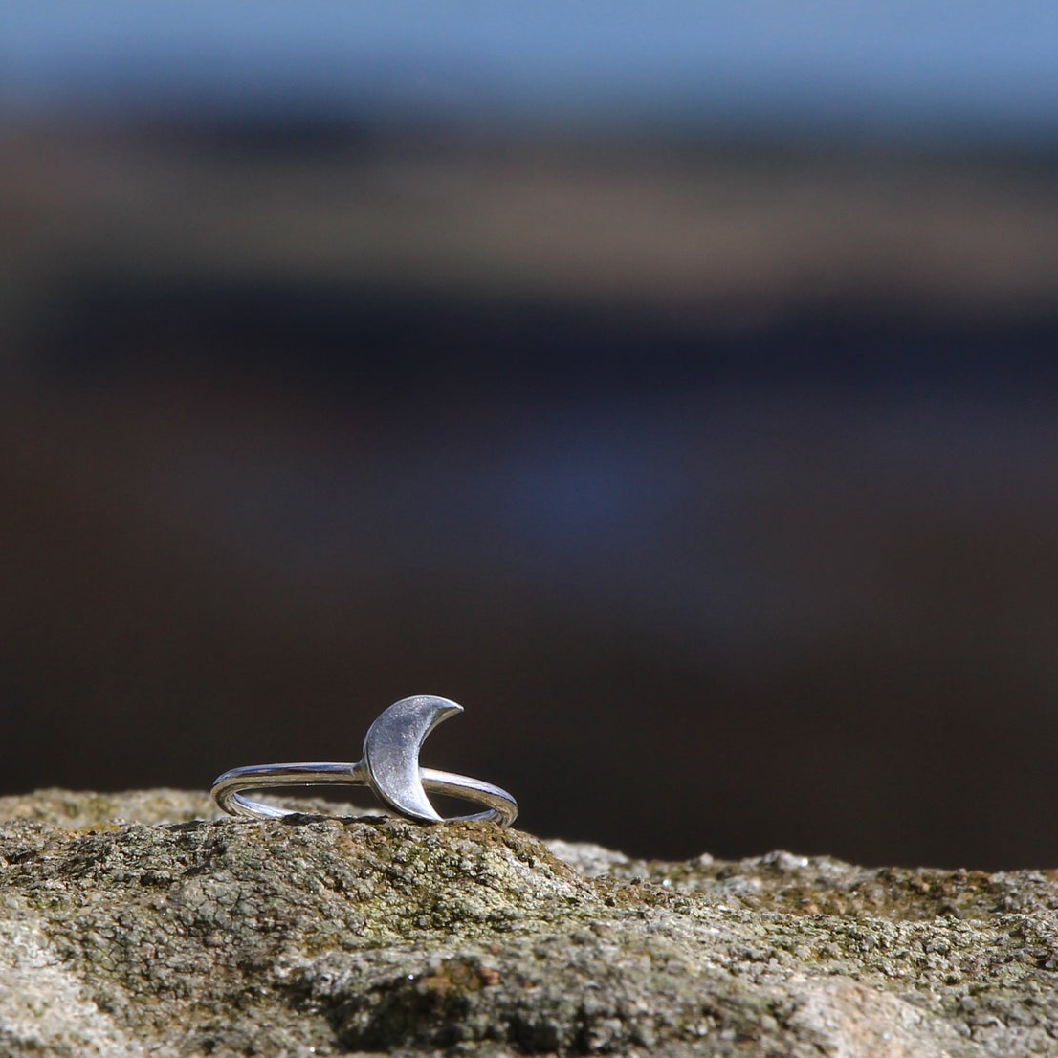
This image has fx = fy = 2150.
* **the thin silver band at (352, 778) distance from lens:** 13.3 cm.
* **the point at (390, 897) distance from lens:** 11.8 cm.
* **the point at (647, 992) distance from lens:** 10.5 cm.
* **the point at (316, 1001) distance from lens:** 10.9 cm.
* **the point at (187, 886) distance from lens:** 11.7 cm.
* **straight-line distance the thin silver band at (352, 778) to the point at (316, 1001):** 2.6 cm.
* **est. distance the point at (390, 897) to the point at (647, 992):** 1.8 cm.
